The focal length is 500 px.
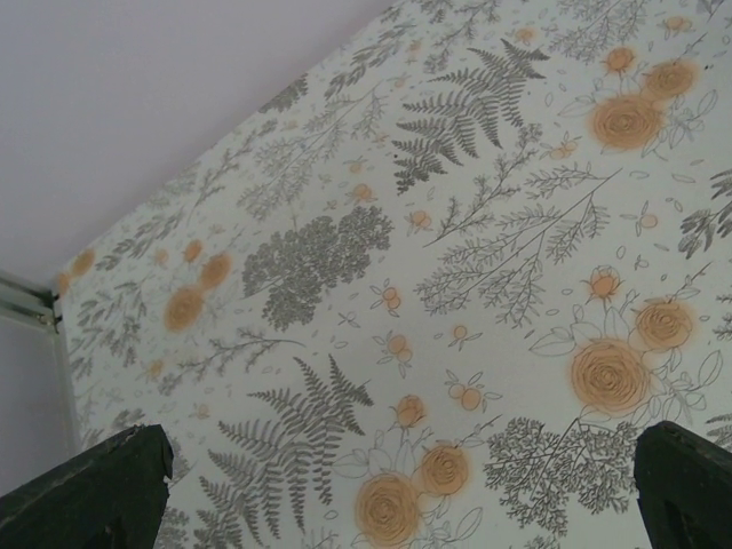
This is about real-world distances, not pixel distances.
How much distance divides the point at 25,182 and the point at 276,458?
34.2cm

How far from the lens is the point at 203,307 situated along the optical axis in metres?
0.411

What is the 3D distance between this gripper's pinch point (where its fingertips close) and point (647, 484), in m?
0.046

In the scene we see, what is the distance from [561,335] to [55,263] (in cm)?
50.1

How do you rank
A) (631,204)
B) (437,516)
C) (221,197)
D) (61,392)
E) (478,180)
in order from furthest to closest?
1. (61,392)
2. (221,197)
3. (478,180)
4. (631,204)
5. (437,516)

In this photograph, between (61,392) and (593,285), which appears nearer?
(593,285)

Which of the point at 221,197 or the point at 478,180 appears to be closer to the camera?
the point at 478,180

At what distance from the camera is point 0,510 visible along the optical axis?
64 millimetres

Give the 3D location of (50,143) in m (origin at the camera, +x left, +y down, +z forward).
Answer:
(0.273, -0.114, 0.439)

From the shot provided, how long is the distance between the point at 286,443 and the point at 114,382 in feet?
0.592

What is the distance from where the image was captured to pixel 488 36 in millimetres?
402

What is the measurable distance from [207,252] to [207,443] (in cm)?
16.2

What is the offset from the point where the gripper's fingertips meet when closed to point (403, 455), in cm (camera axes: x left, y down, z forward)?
(-1.6, 7.3, 19.8)

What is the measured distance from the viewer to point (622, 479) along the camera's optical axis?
241 mm

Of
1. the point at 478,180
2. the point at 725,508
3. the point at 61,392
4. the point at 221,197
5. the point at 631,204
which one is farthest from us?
the point at 61,392

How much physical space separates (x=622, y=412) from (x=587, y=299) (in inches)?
2.61

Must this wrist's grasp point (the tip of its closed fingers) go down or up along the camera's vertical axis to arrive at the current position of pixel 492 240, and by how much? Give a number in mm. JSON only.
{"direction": "up", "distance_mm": 57}

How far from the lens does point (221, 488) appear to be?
335mm

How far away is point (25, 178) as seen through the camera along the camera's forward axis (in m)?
0.451

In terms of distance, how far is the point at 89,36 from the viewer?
39.3cm

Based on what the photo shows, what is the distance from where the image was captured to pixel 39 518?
65 mm

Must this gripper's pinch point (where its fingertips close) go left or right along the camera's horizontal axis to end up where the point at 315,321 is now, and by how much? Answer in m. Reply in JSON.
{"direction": "left", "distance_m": 0.043}

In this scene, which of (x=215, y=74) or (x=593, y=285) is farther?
(x=215, y=74)

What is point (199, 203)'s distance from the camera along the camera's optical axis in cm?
46.8

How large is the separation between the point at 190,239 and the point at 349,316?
18.9 centimetres

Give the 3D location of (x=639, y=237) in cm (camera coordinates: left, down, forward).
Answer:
(-16.3, -2.2, 28.6)

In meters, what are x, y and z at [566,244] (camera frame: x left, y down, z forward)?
(-0.126, -0.019, 0.303)
